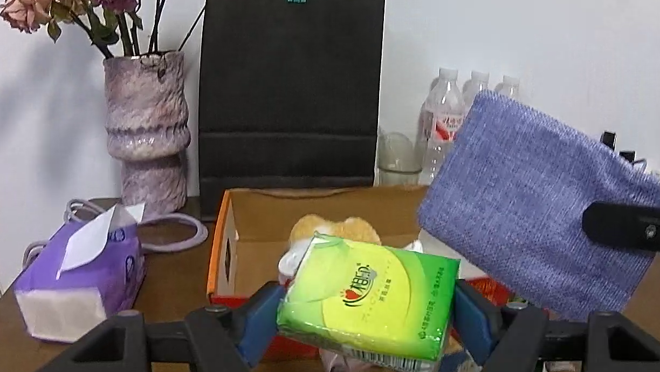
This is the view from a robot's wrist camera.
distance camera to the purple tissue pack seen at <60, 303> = 26.0 cm
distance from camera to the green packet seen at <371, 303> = 13.8 cm
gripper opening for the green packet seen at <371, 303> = 5.8 cm
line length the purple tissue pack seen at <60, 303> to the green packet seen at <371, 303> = 29.5 cm
